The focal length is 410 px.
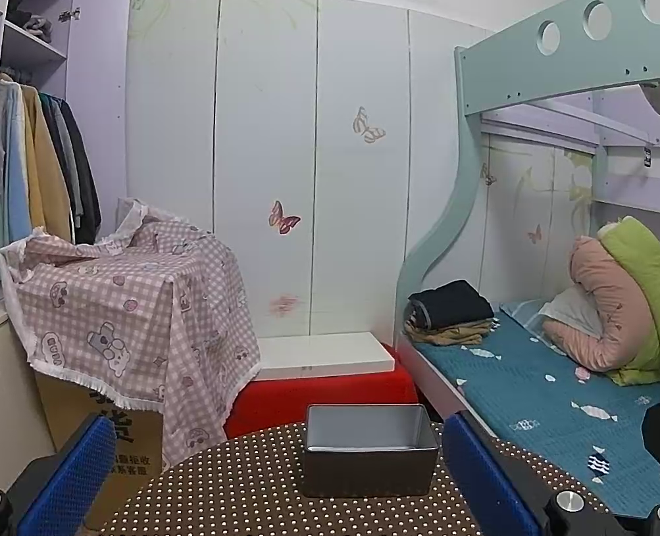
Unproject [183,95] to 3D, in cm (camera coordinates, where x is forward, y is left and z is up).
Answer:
(144.2, 55.8, 69.8)

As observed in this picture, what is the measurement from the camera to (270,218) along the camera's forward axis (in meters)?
1.614

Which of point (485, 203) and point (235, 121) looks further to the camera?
point (485, 203)

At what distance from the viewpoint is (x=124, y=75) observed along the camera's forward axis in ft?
4.331

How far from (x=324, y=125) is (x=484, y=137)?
73.7 centimetres

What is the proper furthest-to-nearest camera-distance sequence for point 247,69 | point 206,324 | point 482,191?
point 482,191 > point 247,69 > point 206,324

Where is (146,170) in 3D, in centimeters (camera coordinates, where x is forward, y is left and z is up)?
(146.8, 71.6, 40.0)

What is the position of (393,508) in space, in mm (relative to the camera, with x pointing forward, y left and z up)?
(380, -75, -255)

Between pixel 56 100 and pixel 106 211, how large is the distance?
1.590ft

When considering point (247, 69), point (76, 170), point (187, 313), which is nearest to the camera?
point (187, 313)

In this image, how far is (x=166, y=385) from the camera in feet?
2.675

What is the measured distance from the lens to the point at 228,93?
148.0 cm

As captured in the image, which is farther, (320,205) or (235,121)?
(320,205)

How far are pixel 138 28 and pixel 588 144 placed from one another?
2.219 m

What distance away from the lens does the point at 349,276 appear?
1727 mm

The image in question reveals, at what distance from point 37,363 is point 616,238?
1962mm

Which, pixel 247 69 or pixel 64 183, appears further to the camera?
pixel 247 69

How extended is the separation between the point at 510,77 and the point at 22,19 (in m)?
1.725

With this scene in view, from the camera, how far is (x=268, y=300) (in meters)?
1.676

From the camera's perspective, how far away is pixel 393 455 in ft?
1.253

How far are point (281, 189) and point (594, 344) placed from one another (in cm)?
136.8

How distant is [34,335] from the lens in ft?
2.570

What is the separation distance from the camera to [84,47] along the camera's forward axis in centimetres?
122.5
